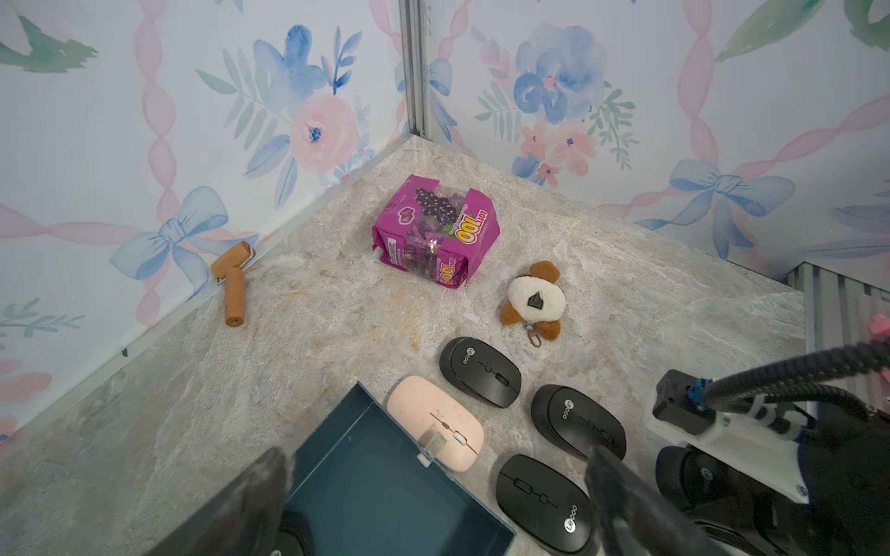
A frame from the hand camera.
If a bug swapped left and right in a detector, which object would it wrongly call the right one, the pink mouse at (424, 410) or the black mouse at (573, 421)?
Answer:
the pink mouse
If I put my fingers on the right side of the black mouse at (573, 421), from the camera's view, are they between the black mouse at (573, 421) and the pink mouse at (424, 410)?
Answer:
no
